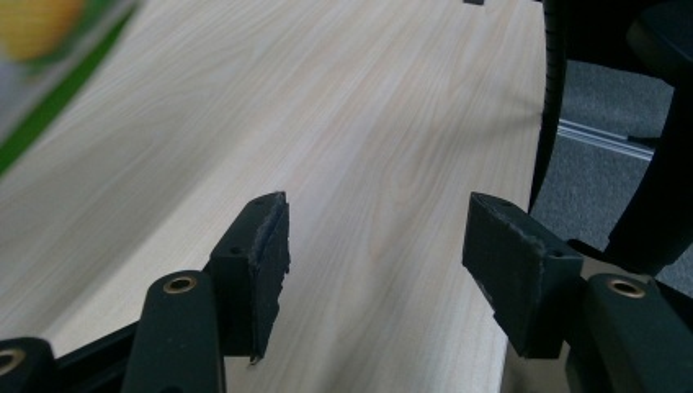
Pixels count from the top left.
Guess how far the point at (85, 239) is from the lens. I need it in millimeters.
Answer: 185 millimeters
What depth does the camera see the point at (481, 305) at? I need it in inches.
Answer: 6.6 inches
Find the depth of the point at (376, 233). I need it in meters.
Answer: 0.191 meters
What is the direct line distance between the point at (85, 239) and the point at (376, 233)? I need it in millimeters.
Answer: 153 millimeters
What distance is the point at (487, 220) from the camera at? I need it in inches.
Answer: 3.6 inches
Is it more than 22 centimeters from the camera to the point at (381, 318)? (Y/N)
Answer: N
